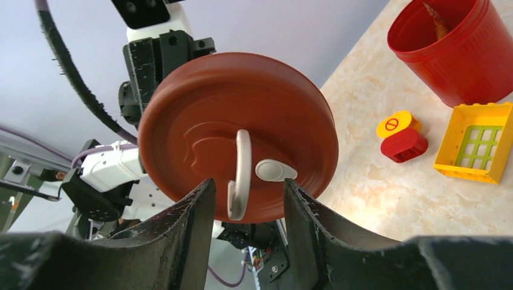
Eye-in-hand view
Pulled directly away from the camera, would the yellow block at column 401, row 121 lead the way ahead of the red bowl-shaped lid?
Yes
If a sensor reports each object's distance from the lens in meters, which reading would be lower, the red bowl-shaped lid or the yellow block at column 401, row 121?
The red bowl-shaped lid
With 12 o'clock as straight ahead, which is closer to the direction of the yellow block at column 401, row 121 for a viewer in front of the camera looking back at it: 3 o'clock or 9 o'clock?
9 o'clock
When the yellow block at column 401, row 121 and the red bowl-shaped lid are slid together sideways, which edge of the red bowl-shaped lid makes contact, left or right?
Right
